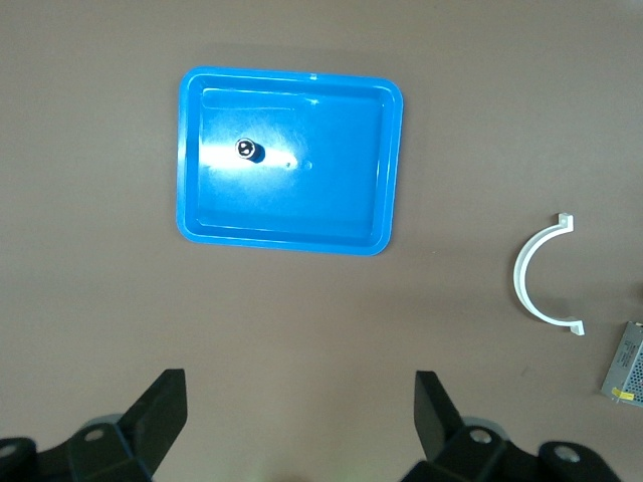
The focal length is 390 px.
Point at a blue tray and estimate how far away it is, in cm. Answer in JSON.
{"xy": [288, 153], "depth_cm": 61.3}
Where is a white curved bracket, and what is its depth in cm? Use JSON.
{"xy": [566, 220], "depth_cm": 59.4}
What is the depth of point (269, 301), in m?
0.646
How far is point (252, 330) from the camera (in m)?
0.654
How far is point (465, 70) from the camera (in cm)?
59.0
